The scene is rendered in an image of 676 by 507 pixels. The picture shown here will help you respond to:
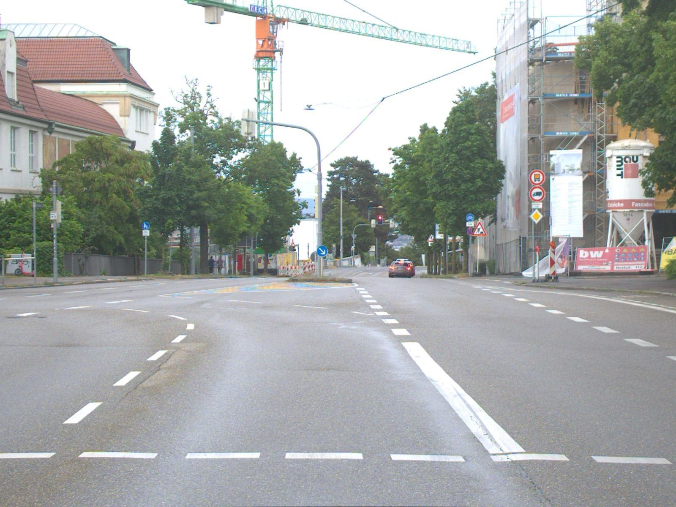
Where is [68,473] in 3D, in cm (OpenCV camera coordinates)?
(-172, 139, 925)

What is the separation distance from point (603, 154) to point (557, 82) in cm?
484

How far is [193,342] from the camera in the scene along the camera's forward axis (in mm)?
20624

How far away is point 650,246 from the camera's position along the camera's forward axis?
70387 mm

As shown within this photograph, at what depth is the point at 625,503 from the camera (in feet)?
27.4

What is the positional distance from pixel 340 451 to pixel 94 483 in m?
2.12

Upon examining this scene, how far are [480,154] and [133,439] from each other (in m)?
65.9

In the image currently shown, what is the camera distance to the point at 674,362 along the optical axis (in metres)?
18.3

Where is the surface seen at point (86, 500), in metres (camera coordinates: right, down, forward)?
(-1.42, 1.38, 8.14)

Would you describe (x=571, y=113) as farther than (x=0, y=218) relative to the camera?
Yes

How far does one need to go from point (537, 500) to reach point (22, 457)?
3.63m

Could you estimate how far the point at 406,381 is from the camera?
50.0 feet

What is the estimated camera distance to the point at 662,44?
46224 millimetres

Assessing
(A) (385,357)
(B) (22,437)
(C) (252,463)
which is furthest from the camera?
(A) (385,357)

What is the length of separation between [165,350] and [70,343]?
2.11m

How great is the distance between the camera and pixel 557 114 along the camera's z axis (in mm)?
77966

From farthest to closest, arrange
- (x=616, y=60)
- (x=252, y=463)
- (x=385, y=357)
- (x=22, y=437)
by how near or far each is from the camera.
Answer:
1. (x=616, y=60)
2. (x=385, y=357)
3. (x=22, y=437)
4. (x=252, y=463)

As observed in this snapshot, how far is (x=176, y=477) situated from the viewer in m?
9.02

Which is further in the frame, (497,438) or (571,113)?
(571,113)

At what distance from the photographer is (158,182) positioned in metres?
78.2

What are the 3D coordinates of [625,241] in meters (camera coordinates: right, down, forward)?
(14.45, -0.59, 72.58)

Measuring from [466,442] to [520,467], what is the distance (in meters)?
1.06

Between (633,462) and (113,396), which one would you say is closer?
(633,462)
